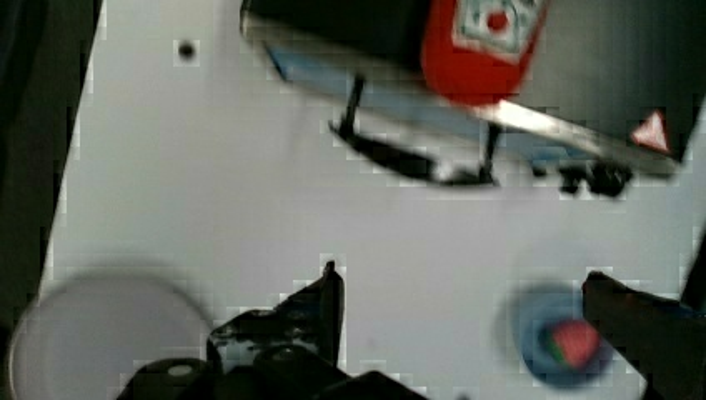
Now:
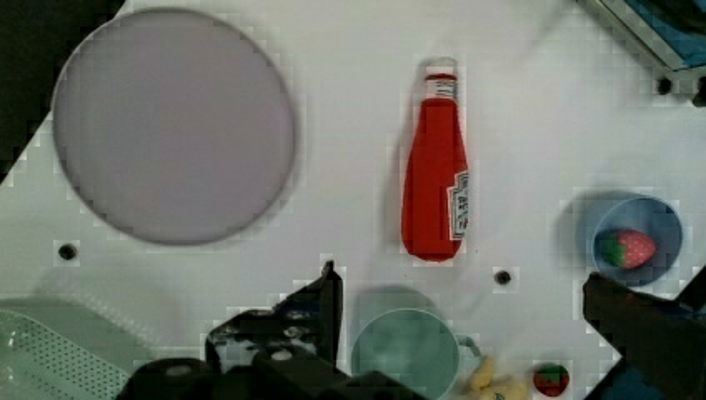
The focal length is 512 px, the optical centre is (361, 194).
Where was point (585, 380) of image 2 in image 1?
out of view
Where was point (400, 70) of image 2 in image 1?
out of view
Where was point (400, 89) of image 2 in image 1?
out of view
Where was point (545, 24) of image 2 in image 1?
out of view
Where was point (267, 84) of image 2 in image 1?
out of view
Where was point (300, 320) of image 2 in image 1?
on the gripper
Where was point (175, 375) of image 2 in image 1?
on the gripper
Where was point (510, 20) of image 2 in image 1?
out of view
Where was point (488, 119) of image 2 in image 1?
out of view
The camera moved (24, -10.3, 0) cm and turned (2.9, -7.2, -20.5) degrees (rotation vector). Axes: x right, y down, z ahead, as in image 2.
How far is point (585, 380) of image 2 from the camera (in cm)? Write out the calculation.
Same point in image 1: out of view, so can't triangulate
Depth by eye ≈ 51.4 cm
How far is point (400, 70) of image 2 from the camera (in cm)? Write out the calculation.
Same point in image 1: out of view, so can't triangulate
Depth by eye ≈ 51.2 cm
